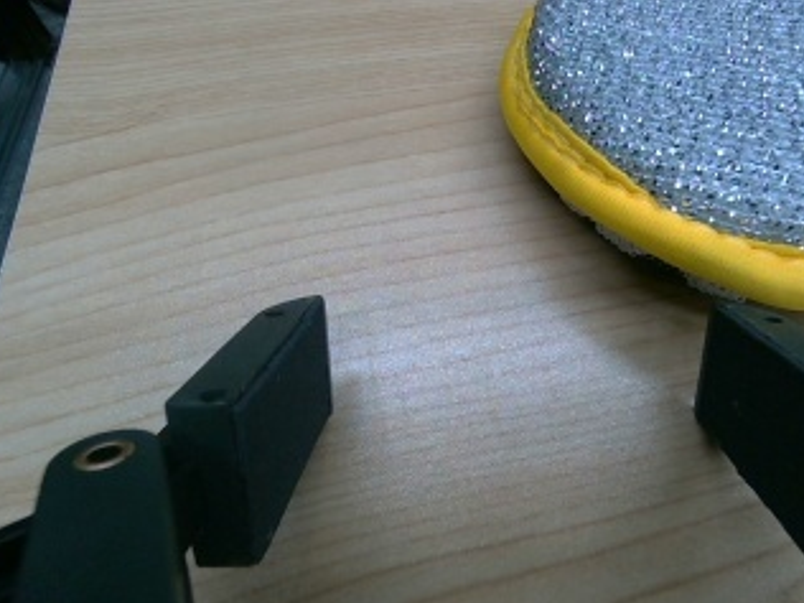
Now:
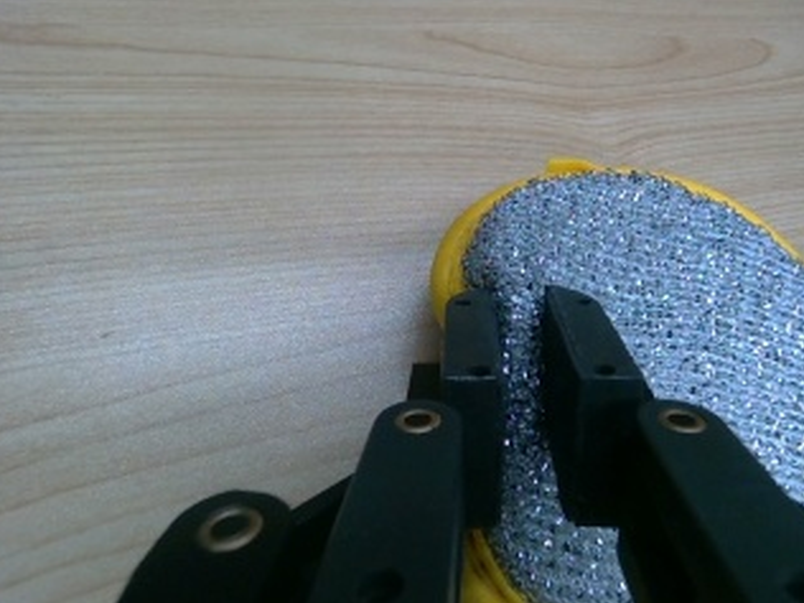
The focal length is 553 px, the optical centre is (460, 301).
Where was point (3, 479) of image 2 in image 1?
[218, 178]
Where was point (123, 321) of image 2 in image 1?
[298, 87]
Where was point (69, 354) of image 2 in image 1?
[261, 107]
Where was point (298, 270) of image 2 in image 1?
[433, 53]
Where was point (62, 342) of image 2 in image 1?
[256, 100]
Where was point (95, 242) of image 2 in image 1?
[277, 42]
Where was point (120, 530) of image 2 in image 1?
[300, 211]
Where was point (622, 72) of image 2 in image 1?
out of view
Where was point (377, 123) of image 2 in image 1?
out of view
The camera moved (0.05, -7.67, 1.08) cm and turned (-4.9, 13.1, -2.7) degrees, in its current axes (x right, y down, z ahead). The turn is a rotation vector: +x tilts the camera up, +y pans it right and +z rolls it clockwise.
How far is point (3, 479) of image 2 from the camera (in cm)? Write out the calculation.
In image 1: (218, 178)
Lens distortion: small
With the camera's turn undone = (218, 178) rotated by (4.9, -13.1, 2.7) degrees = (47, 89)
Disparity in y = 89 - 479 = -390 px
Pixels from centre = 89 - 301 = -212 px
Depth = (focal length * move down - pixels from centre * move ahead) / disparity = (553 * (-7.67) - (-212) * 1.08) / (-390) = (-4241.51 - (-228.96)) / (-390) = -4012.55 / (-390) = 10.3 cm
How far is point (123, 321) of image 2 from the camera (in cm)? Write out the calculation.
In image 1: (298, 87)
Lens distortion: small
With the camera's turn undone = (298, 87) rotated by (4.9, -13.1, 2.7) degrees = (151, -7)
Disparity in y = -7 - 321 = -328 px
Pixels from centre = -7 - 301 = -308 px
Depth = (focal length * move down - pixels from centre * move ahead) / disparity = (553 * (-7.67) - (-308) * 1.08) / (-328) = (-4241.51 - (-332.64)) / (-328) = -3908.87 / (-328) = 11.9 cm
